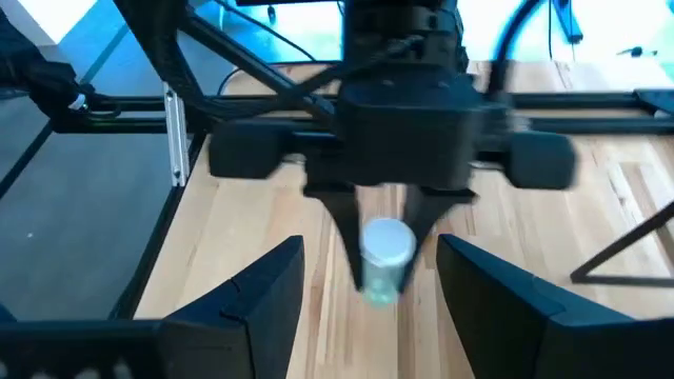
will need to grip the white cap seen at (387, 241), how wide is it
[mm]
29 millimeters.

